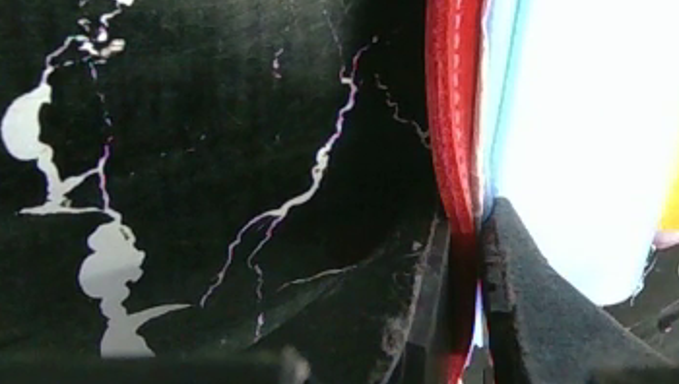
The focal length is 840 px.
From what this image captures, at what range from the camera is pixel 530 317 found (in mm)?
90

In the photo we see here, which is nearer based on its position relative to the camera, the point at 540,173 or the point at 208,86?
the point at 208,86

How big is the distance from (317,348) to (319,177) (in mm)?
50

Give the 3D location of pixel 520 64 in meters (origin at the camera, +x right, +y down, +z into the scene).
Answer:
(0.027, -0.019, 0.122)

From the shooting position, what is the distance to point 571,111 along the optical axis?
135mm

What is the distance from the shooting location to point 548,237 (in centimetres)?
15.2

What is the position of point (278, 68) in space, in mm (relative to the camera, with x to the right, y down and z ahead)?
(-8, -17, 115)

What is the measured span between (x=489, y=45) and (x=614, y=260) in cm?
7.5

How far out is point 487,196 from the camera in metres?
0.131

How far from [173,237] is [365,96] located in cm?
3.4

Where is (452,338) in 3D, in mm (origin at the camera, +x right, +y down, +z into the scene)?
(19, 24, 139)

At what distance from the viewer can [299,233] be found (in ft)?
0.450

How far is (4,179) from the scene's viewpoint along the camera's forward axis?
0.104 meters

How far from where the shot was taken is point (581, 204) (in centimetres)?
15.2

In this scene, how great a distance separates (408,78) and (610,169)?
0.156 feet

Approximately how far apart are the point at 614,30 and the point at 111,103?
76mm

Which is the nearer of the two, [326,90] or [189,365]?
[189,365]

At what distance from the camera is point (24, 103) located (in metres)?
0.100

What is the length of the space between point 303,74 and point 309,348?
0.046 metres

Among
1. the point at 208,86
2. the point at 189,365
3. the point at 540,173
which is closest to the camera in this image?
the point at 189,365

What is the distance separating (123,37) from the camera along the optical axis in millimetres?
101

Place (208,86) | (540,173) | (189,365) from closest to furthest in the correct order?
(189,365) < (208,86) < (540,173)
